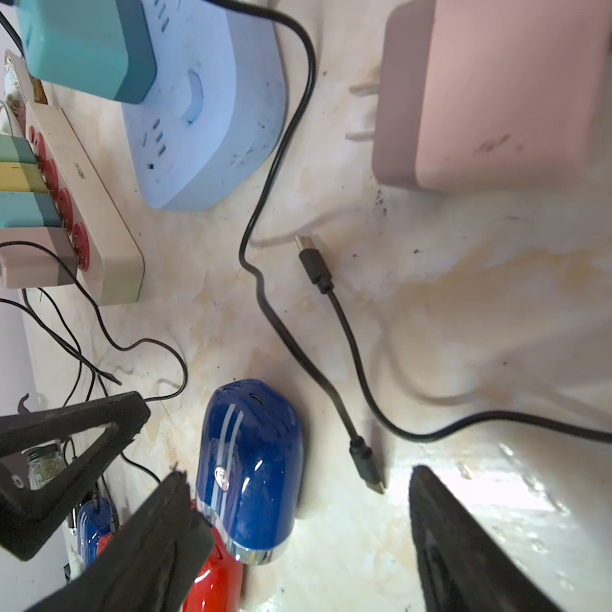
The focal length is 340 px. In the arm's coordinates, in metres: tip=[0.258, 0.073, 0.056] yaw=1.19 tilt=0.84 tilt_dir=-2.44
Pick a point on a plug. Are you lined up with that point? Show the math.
Plug: pixel (367, 465)
Spot straight below the gripper: (386, 432)
Error right in the image ~ -0.007 m
Error up in the image ~ -0.015 m
Image right, in the arm's axes = (cos(yaw), sin(yaw)) = (cos(1.19), sin(1.19)) = (0.372, 0.928)
Image up, in the arm's axes = (-sin(yaw), cos(yaw)) = (-0.928, 0.372)
Move = error right * image right + error up * image up = -0.007 * (0.372, 0.928) + (-0.015) * (-0.928, 0.372) = (0.011, -0.012) m
Target = tip + move = (0.258, 0.073) + (0.011, -0.012) = (0.269, 0.061) m
Distance to move = sqrt(0.011**2 + (-0.012)**2) = 0.016 m
Lined up (within 0.02 m)? 0.016 < 0.02, so yes
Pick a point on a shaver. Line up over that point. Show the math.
Shaver: pixel (250, 465)
Spot straight below the gripper: (386, 432)
Error right in the image ~ -0.050 m
Error up in the image ~ -0.023 m
Image right, in the arm's axes = (cos(yaw), sin(yaw)) = (cos(1.19), sin(1.19)) = (0.372, 0.928)
Image up, in the arm's axes = (-sin(yaw), cos(yaw)) = (-0.928, 0.372)
Move = error right * image right + error up * image up = -0.050 * (0.372, 0.928) + (-0.023) * (-0.928, 0.372) = (0.003, -0.055) m
Target = tip + move = (0.258, 0.073) + (0.003, -0.055) = (0.261, 0.018) m
Distance to move = sqrt(0.003**2 + (-0.055)**2) = 0.055 m
Lined up before the move (within 0.02 m)? 0.055 >= 0.02, so no
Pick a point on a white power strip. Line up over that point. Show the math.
White power strip: pixel (87, 212)
Spot straight below the gripper: (386, 432)
Error right in the image ~ -0.256 m
Error up in the image ~ 0.091 m
Image right, in the arm's axes = (cos(yaw), sin(yaw)) = (cos(1.19), sin(1.19)) = (0.372, 0.928)
Image up, in the arm's axes = (-sin(yaw), cos(yaw)) = (-0.928, 0.372)
Move = error right * image right + error up * image up = -0.256 * (0.372, 0.928) + 0.091 * (-0.928, 0.372) = (-0.180, -0.204) m
Target = tip + move = (0.258, 0.073) + (-0.180, -0.204) = (0.078, -0.131) m
Distance to move = sqrt((-0.180)**2 + (-0.204)**2) = 0.272 m
Lined up before the move (within 0.02 m)? 0.272 >= 0.02, so no
